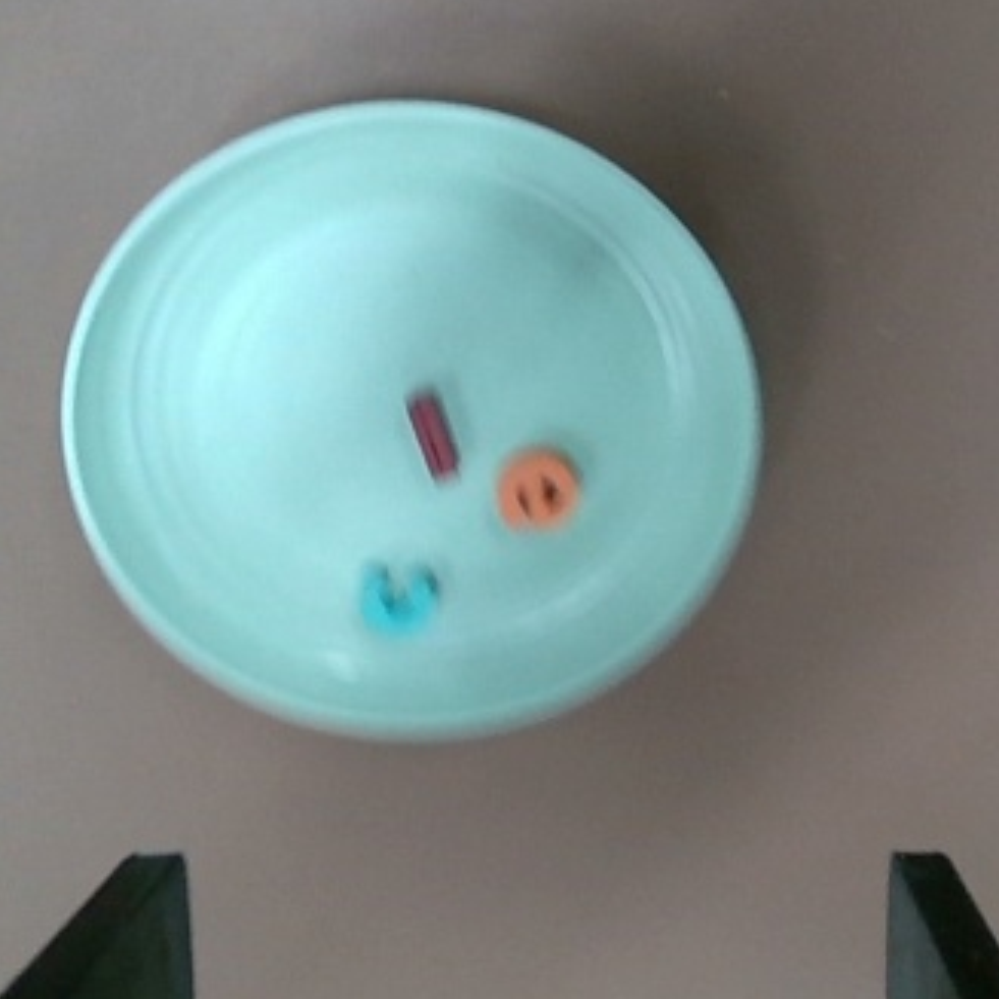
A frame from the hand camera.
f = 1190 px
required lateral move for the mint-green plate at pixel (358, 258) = left
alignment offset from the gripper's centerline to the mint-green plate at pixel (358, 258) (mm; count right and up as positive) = (-64, 96)
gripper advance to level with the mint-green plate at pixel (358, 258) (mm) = 184
